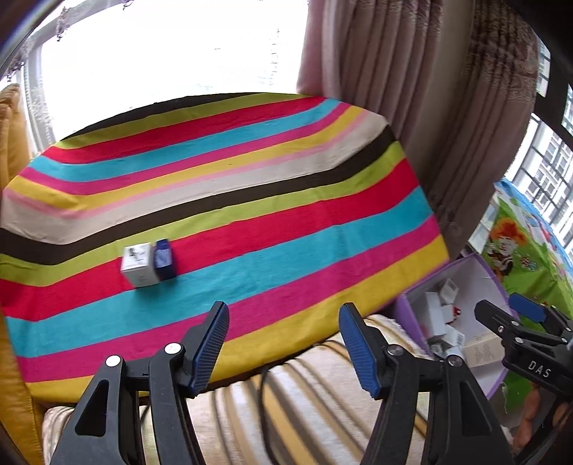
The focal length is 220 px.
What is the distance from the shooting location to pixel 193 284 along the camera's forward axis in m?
0.265

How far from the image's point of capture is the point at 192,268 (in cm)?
28.0

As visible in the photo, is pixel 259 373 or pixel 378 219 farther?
pixel 378 219

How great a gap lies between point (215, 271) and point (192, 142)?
38.3 centimetres

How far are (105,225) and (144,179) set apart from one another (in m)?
0.147

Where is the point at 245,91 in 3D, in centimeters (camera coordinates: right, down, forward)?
(-10.8, -45.7, 51.9)

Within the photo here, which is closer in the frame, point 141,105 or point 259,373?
point 259,373

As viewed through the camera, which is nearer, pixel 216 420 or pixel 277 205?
pixel 216 420

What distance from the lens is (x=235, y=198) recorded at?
0.384 metres

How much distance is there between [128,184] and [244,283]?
36.8 cm

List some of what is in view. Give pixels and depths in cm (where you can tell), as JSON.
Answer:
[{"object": "white box", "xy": [139, 265], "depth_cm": 22.6}, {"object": "dark blue box", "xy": [165, 259], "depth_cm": 25.2}, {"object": "purple box", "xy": [473, 272]}, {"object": "striped tablecloth", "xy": [251, 215], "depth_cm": 35.9}]

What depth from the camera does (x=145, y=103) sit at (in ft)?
1.378

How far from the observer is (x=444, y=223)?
823mm

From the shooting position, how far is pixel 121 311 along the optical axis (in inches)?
8.81

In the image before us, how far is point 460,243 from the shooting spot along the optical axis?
75.1 cm

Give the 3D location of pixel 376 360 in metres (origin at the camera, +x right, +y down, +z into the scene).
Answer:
(0.034, 0.041, 0.067)

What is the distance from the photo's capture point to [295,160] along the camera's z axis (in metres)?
0.477

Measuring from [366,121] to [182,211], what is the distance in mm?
453
